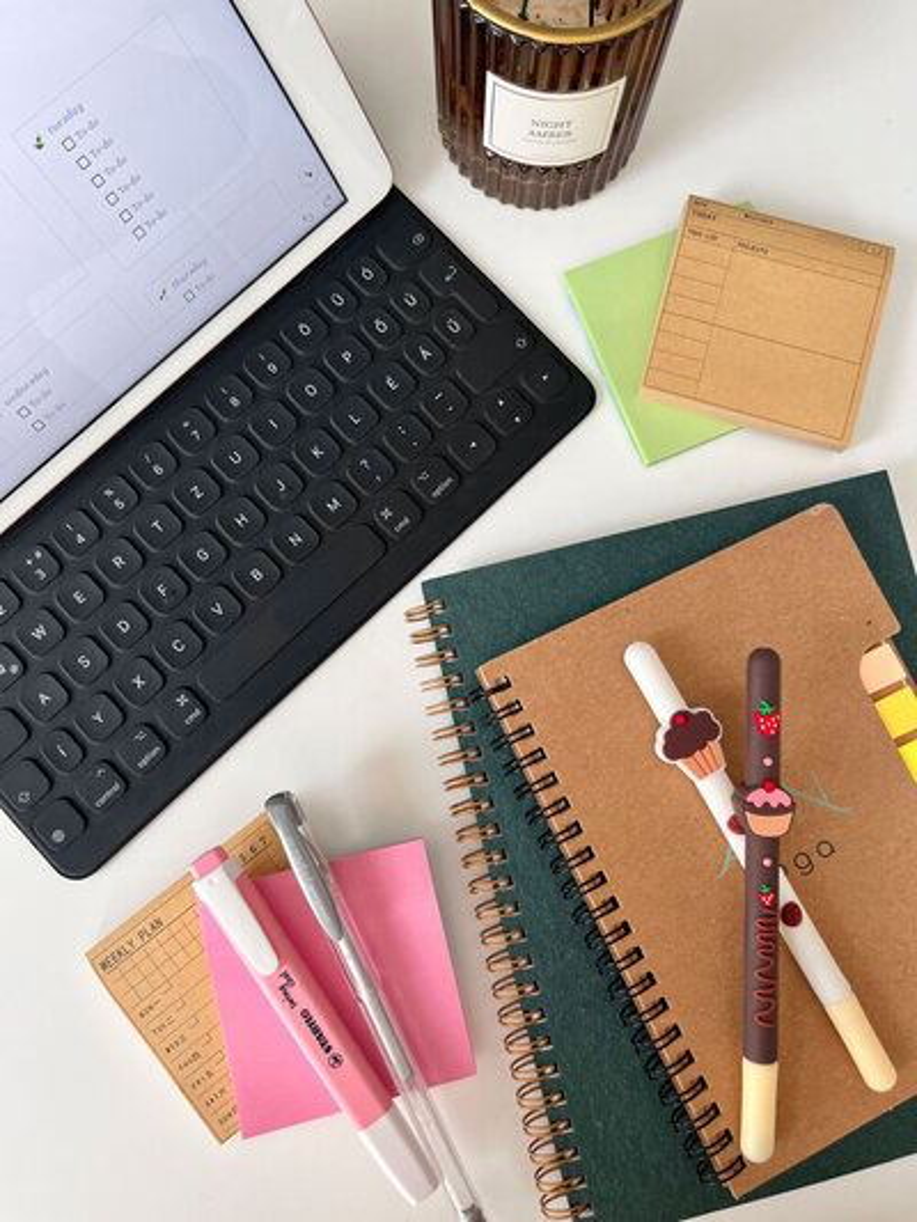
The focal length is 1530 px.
Operator: Planning a pinch grasp on the kraft brown notepad at 766,322: how wide is it? [meters] Roughly is fine.
Robot: 0.07
Operator: Actual length of the pink pen at 310,1019, please. [meters] Roughly is fine.
Robot: 0.13
Operator: Estimate the physical length of the white pen at 789,899 from the picture. [meters] Roughly is fine.
Robot: 0.16
Operator: How long is the decorative pen at 762,902 in actual size? [meters] Roughly is fine.
Robot: 0.16
